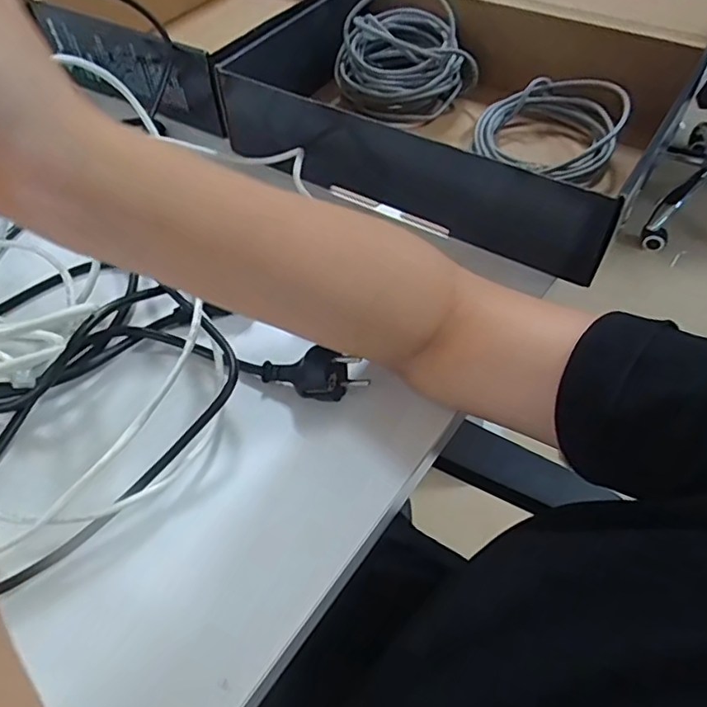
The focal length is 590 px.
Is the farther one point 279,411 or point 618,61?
point 618,61

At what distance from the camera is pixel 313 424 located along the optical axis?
0.349 m

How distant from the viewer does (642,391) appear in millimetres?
263

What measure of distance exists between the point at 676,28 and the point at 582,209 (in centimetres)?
52.1

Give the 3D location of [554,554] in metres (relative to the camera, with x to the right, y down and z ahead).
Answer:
(0.095, 0.095, 0.278)

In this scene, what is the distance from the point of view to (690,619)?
214mm

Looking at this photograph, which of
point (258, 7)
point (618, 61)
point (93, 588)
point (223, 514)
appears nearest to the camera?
point (93, 588)

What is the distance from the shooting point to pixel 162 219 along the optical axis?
22.3cm

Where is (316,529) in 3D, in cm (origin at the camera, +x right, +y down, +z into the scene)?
(-2.0, 9.5, 31.7)

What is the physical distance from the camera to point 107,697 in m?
0.257

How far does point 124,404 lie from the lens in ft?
1.221

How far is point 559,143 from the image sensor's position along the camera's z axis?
539 millimetres

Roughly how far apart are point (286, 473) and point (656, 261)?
1572 millimetres

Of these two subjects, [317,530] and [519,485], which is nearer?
[317,530]

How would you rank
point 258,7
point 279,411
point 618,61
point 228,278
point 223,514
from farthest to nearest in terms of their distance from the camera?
1. point 258,7
2. point 618,61
3. point 279,411
4. point 223,514
5. point 228,278

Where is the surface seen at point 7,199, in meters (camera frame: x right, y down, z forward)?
(-0.120, -0.053, 0.201)

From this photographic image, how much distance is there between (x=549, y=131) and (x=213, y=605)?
48.7 cm

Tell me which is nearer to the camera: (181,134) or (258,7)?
(181,134)

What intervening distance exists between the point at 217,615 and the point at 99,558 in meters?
0.069

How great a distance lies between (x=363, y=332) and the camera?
0.309 m

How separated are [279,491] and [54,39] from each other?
533 mm

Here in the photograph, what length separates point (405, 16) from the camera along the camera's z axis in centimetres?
56.7

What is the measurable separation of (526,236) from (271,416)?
0.227 metres
